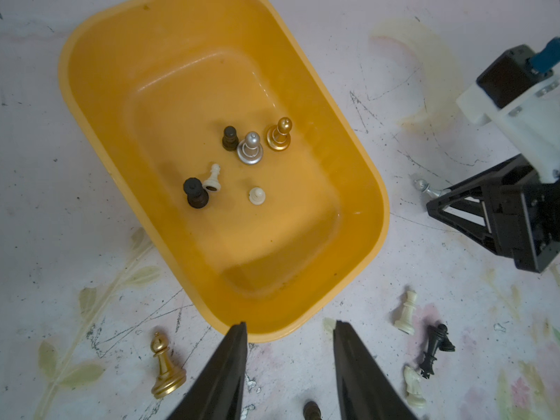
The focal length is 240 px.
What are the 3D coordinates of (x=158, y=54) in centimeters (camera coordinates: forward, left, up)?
(20.7, 10.5, 12.7)

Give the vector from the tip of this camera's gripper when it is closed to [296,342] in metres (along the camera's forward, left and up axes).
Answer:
(0.130, -0.011, -0.069)

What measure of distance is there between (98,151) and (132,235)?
0.269ft

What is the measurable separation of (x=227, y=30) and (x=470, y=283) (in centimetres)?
36.7

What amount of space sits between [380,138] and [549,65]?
0.139m

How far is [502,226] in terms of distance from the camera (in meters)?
0.178

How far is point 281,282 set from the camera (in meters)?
0.225

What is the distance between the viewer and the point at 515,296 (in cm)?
27.9

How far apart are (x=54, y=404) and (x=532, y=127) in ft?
1.311

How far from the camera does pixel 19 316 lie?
19.1 cm

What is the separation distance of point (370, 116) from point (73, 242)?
1.027 ft

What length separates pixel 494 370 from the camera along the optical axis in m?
0.262

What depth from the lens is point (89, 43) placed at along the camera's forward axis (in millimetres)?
165

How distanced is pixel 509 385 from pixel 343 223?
0.267m

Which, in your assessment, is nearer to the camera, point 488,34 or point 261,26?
point 261,26

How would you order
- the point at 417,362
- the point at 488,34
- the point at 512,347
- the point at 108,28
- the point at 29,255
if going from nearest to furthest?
the point at 108,28, the point at 29,255, the point at 417,362, the point at 512,347, the point at 488,34

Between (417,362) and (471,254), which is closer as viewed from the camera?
(417,362)

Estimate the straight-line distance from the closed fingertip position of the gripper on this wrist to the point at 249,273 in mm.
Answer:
131

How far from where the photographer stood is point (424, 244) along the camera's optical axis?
0.265 m

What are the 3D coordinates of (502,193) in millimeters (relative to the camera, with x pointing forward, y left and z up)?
(171, -169, 12)

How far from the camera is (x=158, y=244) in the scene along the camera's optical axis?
153 mm

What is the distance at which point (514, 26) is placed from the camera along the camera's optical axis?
338mm

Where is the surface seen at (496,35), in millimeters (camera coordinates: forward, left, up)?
(328, -322, 242)

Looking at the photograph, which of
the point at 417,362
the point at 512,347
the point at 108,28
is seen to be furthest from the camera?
the point at 512,347

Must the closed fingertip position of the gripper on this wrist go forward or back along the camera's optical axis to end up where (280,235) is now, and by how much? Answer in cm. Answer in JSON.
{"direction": "forward", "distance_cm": 13.6}

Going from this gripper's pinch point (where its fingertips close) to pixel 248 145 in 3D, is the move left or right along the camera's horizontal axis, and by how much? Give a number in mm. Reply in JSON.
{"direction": "left", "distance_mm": 31}
